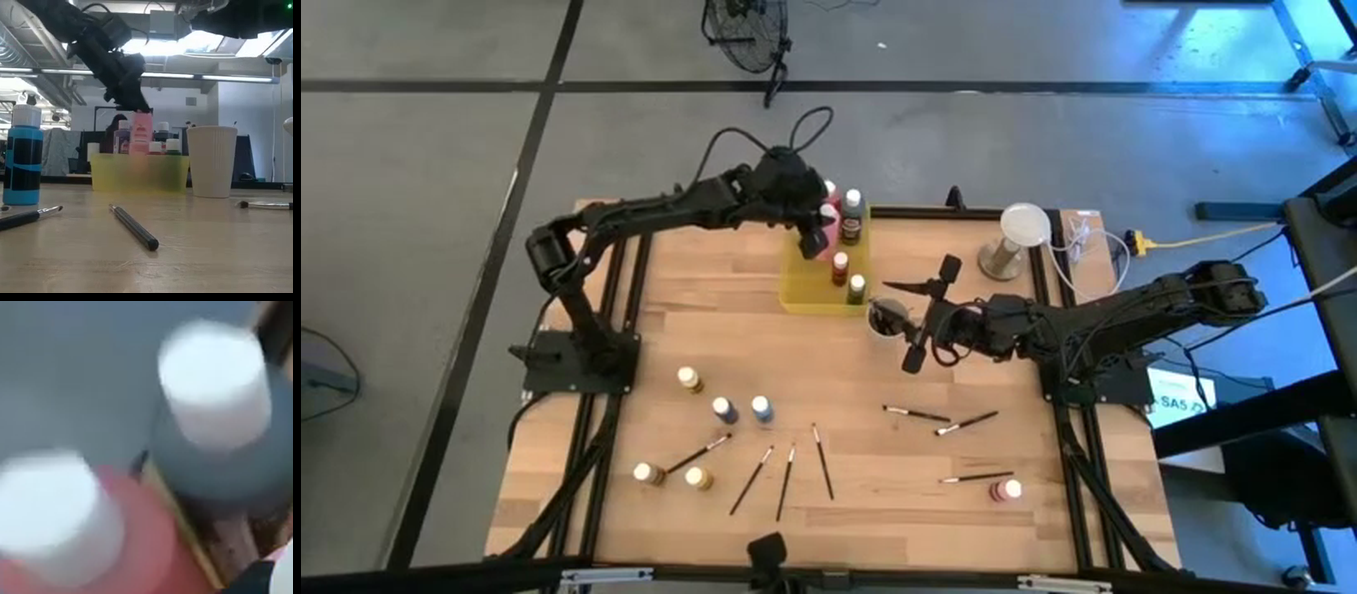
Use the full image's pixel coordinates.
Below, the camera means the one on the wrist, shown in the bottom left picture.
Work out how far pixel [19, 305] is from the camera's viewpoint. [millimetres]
1807 mm
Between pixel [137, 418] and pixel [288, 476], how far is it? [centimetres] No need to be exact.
131 cm
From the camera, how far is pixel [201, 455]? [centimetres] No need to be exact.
16 cm
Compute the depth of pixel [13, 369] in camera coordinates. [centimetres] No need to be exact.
167 cm
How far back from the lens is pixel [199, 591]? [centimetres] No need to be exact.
18 cm
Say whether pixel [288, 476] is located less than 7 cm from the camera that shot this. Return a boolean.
false
